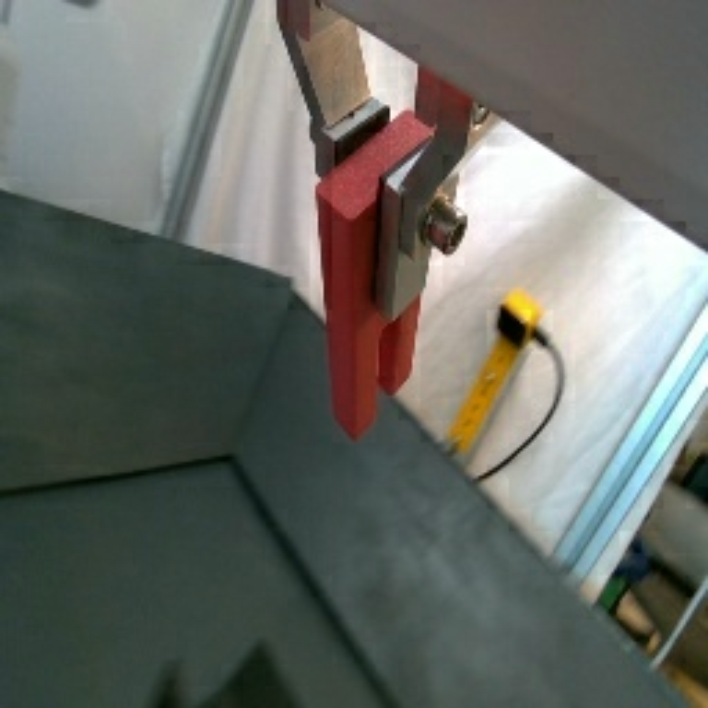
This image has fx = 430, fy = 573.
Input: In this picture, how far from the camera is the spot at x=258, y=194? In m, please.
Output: It's roughly 0.896 metres from the lens.
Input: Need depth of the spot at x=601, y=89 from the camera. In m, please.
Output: Around 0.064 metres.
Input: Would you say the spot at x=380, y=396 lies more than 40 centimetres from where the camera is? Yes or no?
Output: yes
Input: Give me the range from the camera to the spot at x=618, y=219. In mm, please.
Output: 543 millimetres.
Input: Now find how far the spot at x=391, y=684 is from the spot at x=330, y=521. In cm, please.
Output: Roughly 14.7 centimetres.
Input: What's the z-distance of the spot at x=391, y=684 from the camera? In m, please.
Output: About 0.438 metres from the camera.
